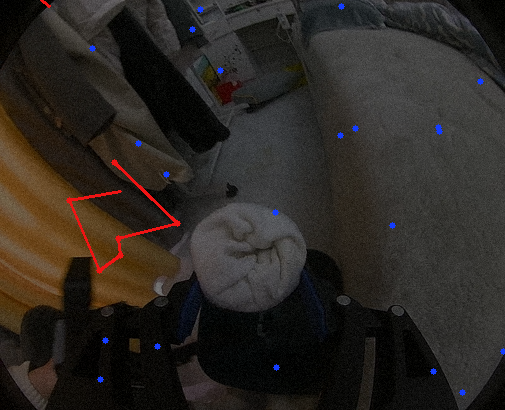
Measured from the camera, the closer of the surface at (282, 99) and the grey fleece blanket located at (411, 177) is the grey fleece blanket located at (411, 177).
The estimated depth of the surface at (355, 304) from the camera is 0.07 m.
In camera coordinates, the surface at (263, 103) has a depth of 1.10 m.
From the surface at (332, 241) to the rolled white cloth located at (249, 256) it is 0.49 m.
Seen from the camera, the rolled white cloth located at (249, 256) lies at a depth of 0.10 m.
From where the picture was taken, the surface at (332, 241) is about 0.52 m away.
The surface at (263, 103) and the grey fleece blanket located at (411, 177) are 1.19 m apart.
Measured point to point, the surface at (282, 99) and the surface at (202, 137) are 0.83 m apart.
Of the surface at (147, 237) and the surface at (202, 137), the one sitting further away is the surface at (147, 237).
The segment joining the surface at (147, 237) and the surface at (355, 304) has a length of 0.72 m.
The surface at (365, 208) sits 0.15 m from the camera.
